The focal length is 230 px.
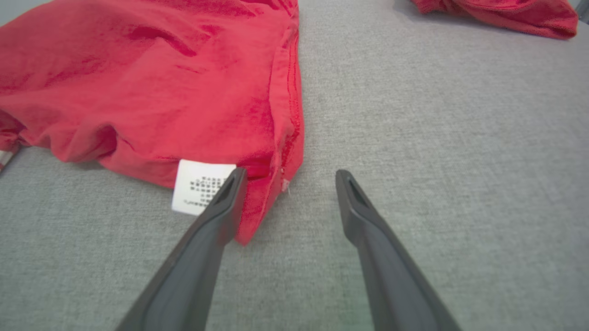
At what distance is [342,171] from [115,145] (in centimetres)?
12.5

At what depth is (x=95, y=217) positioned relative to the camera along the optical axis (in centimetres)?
12.0

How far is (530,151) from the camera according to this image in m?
0.118

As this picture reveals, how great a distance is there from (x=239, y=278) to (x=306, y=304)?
0.031 m

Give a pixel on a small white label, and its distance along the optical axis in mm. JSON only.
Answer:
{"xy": [202, 186], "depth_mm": 99}

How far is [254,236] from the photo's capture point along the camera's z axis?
10.7cm

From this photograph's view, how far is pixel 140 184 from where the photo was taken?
0.128m

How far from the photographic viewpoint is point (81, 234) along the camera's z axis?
0.116 metres

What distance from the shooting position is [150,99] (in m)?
0.128

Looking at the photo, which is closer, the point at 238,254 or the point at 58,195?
the point at 238,254

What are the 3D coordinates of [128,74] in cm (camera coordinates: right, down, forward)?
(-10.3, -5.6, 13.9)

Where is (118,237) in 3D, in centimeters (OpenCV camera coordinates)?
(-8.9, 3.8, 11.3)

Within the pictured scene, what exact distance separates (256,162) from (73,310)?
0.109 meters

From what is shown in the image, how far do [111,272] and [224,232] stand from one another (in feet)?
0.246

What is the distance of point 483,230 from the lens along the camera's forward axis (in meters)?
0.099

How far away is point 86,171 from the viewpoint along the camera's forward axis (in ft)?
0.449

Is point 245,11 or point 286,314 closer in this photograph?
point 286,314
